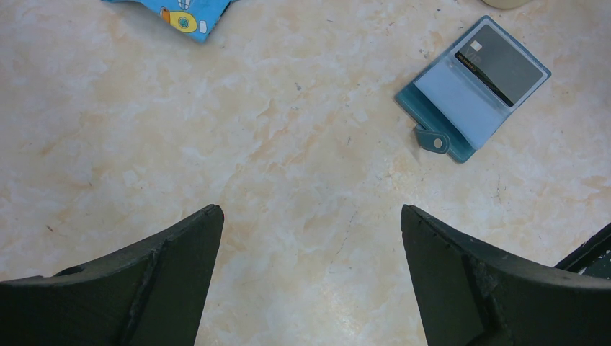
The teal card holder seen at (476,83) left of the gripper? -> no
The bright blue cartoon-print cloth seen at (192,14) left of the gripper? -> yes
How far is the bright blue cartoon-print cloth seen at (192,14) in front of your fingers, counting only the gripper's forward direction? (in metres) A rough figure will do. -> 0.26 m
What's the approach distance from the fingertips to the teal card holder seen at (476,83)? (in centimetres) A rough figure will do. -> 22 cm
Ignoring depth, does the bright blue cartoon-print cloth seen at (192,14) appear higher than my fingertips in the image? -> yes
